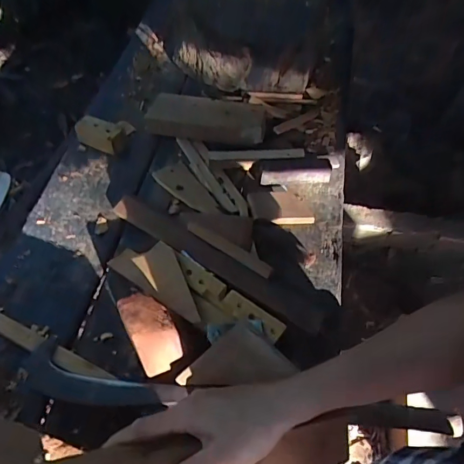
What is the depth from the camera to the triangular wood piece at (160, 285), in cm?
77.9
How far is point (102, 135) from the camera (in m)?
0.997
